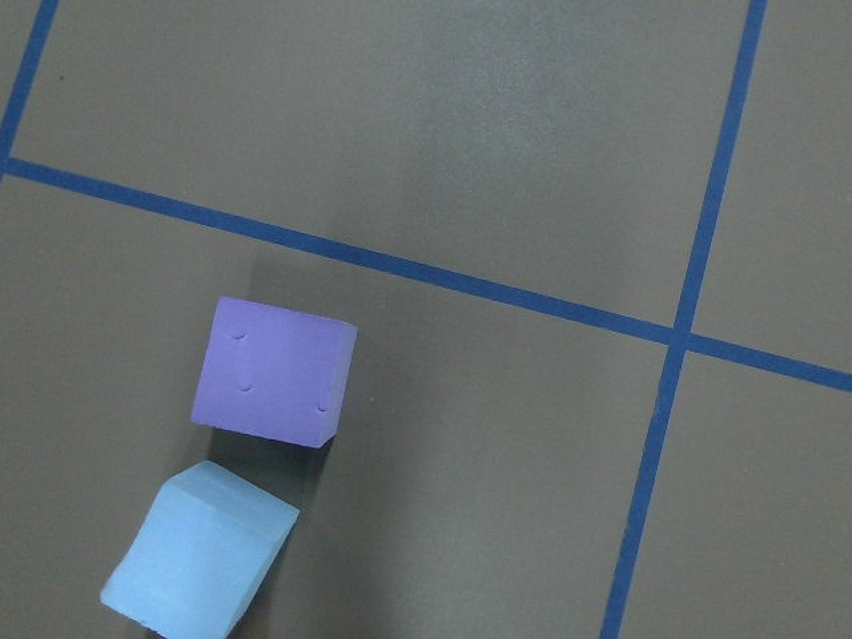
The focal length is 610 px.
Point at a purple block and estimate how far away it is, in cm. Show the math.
Location: (276, 362)
Endpoints: (261, 435), (287, 310)
Size in the image = sqrt((287 - 261)**2 + (435 - 310)**2) = 128 px
Physical size ~ 5.9 cm
Distance from the camera = focal length * physical size / size in the image = 610 * 5.9 / 128 = 28.1 cm
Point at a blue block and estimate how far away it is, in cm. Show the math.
Location: (214, 531)
Endpoints: (142, 524), (256, 588)
Size in the image = sqrt((256 - 142)**2 + (588 - 524)**2) = 131 px
Physical size ~ 5.9 cm
Distance from the camera = focal length * physical size / size in the image = 610 * 5.9 / 131 = 27.5 cm
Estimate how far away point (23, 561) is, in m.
0.336
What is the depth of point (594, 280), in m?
0.352
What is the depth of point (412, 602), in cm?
33.9
